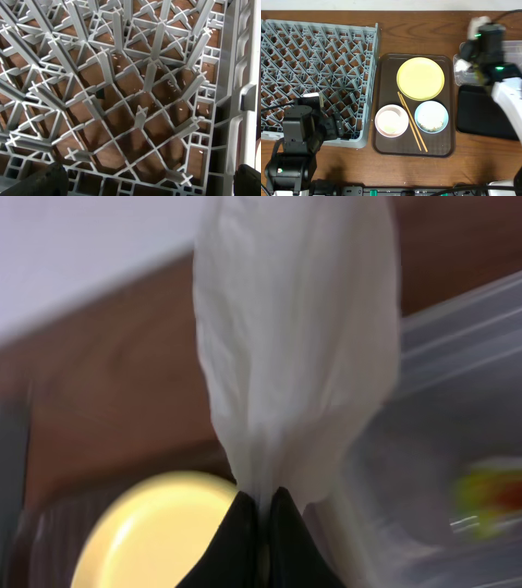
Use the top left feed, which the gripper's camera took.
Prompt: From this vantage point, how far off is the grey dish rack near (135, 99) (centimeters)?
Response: 29.9 cm

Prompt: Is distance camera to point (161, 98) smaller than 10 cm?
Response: No

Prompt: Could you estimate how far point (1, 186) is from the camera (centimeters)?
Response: 24.7 cm

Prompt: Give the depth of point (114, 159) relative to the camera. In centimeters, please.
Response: 27.7 cm

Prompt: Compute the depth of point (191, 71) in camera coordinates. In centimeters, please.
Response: 31.4 cm

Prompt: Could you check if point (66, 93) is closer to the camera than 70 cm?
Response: Yes

